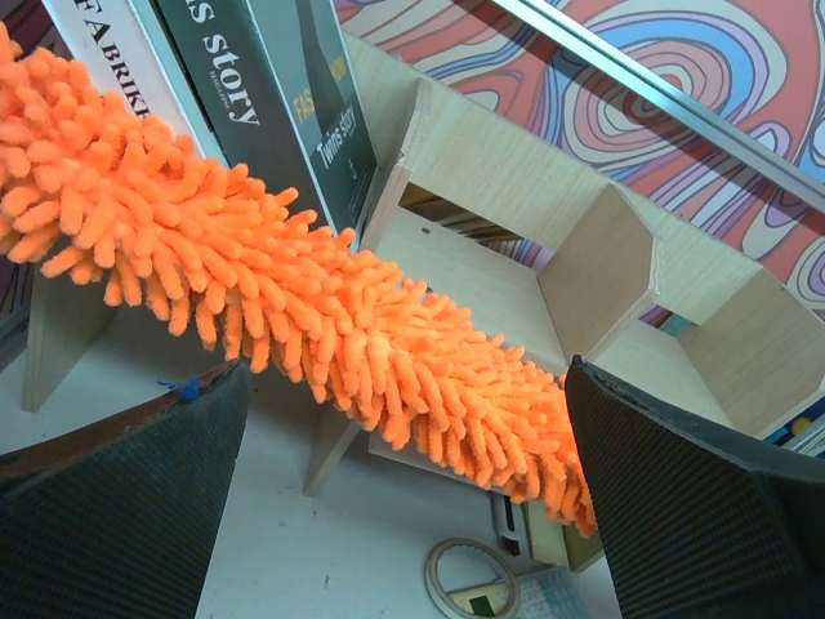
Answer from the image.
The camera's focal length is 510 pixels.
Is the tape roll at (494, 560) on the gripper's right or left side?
Right.
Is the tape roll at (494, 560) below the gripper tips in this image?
Yes.
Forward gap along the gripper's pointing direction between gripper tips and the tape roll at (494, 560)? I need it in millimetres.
50 millimetres.
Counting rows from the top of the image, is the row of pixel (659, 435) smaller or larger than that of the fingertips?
Larger.
